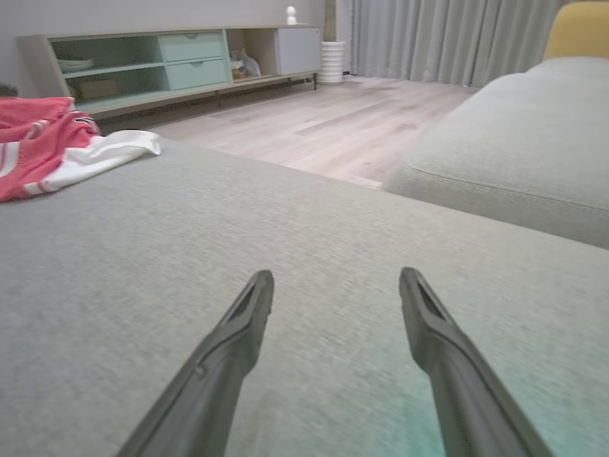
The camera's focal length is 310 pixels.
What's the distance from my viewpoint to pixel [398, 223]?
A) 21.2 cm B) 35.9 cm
A
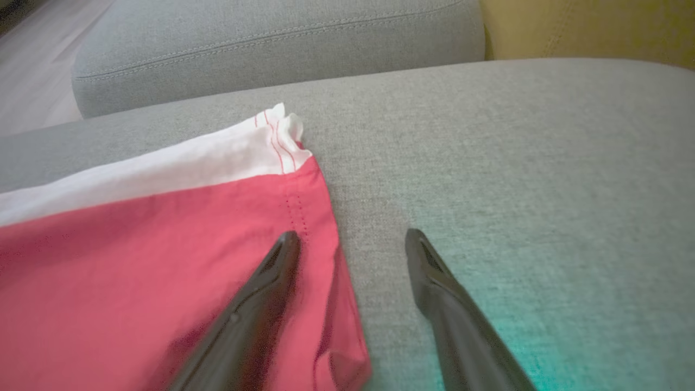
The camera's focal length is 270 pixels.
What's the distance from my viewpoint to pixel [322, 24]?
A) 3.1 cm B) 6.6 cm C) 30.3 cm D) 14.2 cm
C
